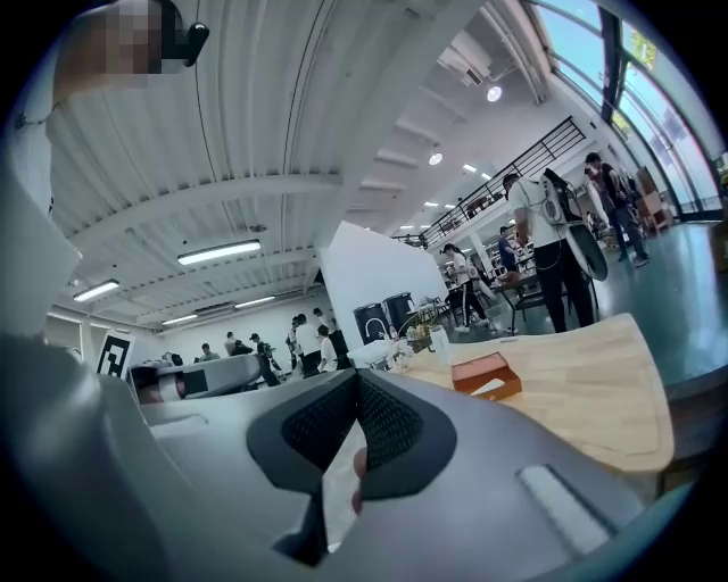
How far is the surface at (x=350, y=132) from where the picture was taken? Round it. Say it as you would aloud.
Four feet.
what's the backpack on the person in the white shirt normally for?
It's for carrying personal belongings on your back.
Along the viewing direction, how far away is the surface at (x=386, y=168)? Round it. Say it as you would aloud.
Twenty feet.
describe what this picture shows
A fisheye view past a gripper's dark textured fingers shows a wooden table with a reddish-brown box, in a large white hall with people standing around.
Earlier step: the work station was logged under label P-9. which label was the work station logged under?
P-9
Camera-to-surface at (x=430, y=158) range? Round it. Say it as you would aloud.
Fifteen feet.
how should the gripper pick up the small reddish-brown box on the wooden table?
Grip it gently by its opposite sides and keep it level so whatever is in or on it doesn't slide off.
